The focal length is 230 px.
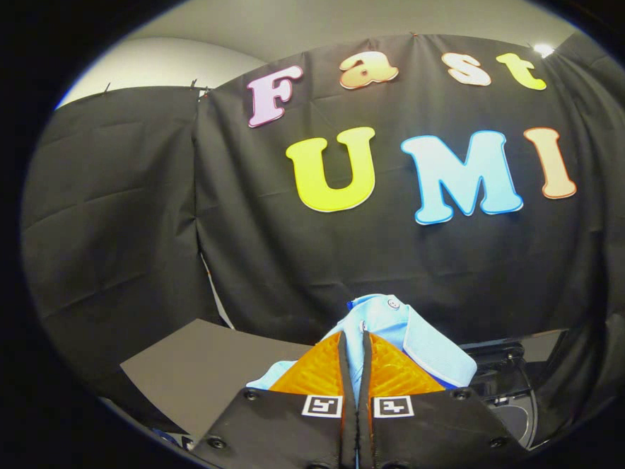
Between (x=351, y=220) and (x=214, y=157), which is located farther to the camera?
(x=214, y=157)

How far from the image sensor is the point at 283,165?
0.851 metres

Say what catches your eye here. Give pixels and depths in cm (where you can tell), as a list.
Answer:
- dark washing machine [510,395]
- dark flat board [198,373]: 30.1 cm
- light blue garment [400,327]

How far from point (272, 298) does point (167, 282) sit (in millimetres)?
453

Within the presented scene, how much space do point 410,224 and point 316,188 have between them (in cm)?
35.6

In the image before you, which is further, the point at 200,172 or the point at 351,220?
the point at 200,172

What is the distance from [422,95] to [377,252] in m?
0.655

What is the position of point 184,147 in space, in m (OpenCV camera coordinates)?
(-0.612, -0.449, 0.875)

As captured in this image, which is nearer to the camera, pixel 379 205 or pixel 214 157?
pixel 379 205

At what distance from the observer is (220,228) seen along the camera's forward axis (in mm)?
904

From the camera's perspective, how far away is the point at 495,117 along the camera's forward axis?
48.5 cm

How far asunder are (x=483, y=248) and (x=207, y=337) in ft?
2.628

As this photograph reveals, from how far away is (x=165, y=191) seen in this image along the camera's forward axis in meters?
0.815

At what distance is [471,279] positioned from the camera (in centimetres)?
58.3

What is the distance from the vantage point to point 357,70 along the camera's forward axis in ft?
2.244

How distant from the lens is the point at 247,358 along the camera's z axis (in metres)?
0.352

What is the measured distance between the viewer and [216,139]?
0.898 metres

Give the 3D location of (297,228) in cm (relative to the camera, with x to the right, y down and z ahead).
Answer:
(-5.7, -2.4, 85.2)
